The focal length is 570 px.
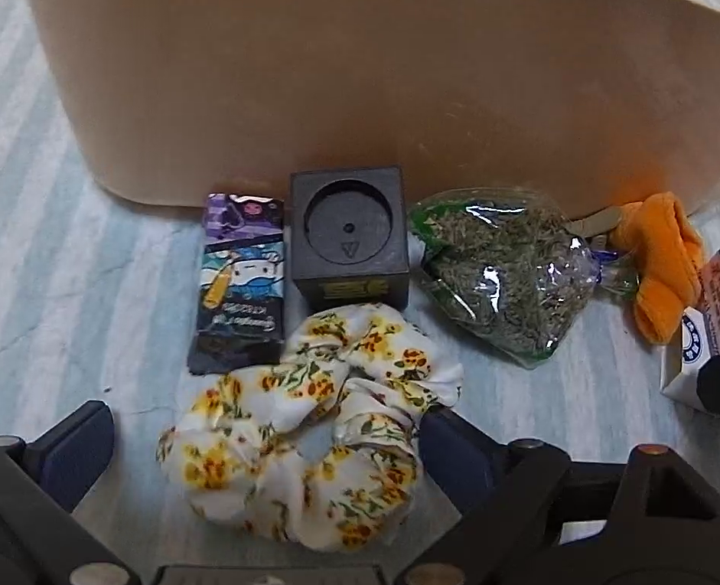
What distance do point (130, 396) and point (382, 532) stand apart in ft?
0.264

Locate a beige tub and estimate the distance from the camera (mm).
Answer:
(344,28), 118 mm

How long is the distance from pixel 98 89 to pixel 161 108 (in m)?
0.018

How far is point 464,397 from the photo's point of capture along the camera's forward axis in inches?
6.82

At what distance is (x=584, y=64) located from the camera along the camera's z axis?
0.133 m

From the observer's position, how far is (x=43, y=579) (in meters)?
0.057

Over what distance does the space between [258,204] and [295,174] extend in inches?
0.66

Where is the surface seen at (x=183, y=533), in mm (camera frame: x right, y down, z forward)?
(-45, 65, 138)

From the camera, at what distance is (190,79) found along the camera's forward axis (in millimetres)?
128

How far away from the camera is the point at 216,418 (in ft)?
0.452

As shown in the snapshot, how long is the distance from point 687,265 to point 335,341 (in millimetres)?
124

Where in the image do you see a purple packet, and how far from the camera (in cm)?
[240,279], 15.4 cm

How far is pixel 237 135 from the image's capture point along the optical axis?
0.489ft

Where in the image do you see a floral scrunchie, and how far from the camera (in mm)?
(307, 433), 144 mm

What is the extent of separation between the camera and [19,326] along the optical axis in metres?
0.155

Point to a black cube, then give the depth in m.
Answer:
(348,233), 0.156 m

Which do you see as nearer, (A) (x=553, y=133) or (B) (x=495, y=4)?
(B) (x=495, y=4)

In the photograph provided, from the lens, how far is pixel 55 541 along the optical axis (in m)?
0.062

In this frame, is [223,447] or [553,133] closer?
[223,447]

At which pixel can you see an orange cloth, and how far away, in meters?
[661, 265], 0.179 meters

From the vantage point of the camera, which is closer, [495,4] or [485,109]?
[495,4]

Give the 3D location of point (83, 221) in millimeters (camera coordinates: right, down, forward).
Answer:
(-94, -24, 178)
